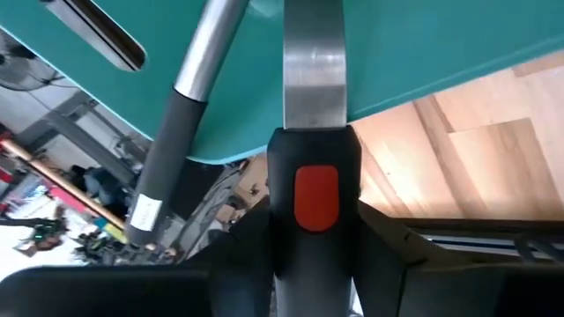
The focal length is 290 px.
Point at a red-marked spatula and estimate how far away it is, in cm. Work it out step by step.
Location: (315, 195)
Edges: (268, 158), (359, 158)
Size in pixels = 359 - 268 = 91 px
Real size ≈ 2.6 cm
Depth = focal length · real size / size in pixels = 290 · 2.6 / 91 = 8.3 cm
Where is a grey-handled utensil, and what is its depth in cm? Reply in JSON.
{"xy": [189, 79], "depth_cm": 13.0}
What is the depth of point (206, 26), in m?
0.125
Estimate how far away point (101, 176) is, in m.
2.403
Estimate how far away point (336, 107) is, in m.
0.079
